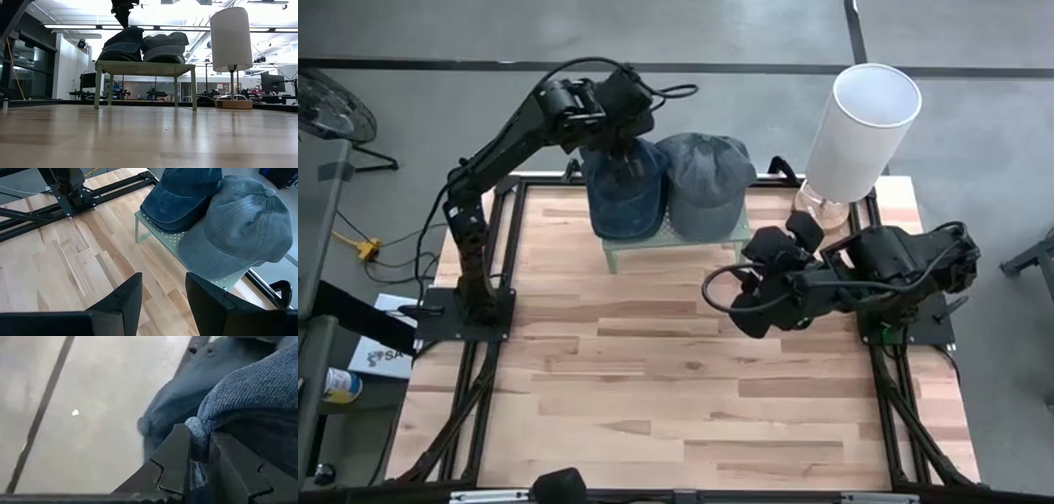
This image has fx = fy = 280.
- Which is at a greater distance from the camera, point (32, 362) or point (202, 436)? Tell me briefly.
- Of point (32, 362) and point (202, 436), the one farther from the camera is point (32, 362).
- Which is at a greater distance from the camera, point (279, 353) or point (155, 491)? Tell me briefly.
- Of point (279, 353) and point (155, 491), the one farther from the camera is point (279, 353).
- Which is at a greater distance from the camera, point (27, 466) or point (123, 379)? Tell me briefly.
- Of point (27, 466) and point (123, 379), the one farther from the camera is point (27, 466).
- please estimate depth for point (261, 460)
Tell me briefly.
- Point (261, 460) has a depth from the camera of 7.5 cm.
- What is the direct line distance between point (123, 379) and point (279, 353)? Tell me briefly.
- As the crow flies, point (123, 379) to point (279, 353) is 149.9 cm.
